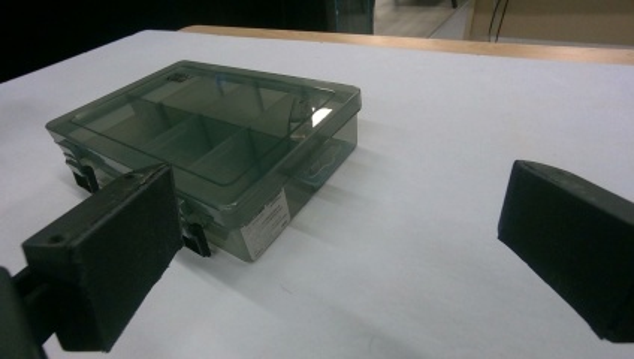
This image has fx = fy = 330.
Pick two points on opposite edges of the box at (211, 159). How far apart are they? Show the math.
Real span ≈ 20.3 cm
Opposite edges: (52, 136), (327, 177)
Span in the image = √((327 - 52)² + (177 - 136)²) = 278 px
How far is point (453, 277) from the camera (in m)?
0.159
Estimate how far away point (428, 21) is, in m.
2.660
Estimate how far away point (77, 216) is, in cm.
6.1
